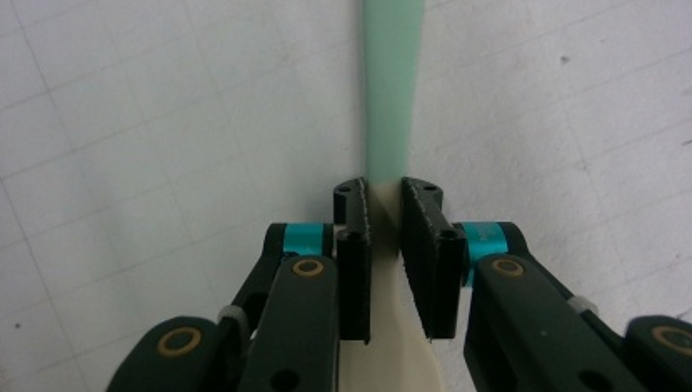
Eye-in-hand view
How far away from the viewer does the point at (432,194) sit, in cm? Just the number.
8.3
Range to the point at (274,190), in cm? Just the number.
11.0
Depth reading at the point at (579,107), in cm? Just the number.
10.6
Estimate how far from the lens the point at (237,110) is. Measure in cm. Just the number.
10.9
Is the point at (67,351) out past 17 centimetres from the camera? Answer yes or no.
No.
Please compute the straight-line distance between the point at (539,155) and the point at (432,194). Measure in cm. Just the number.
4.5
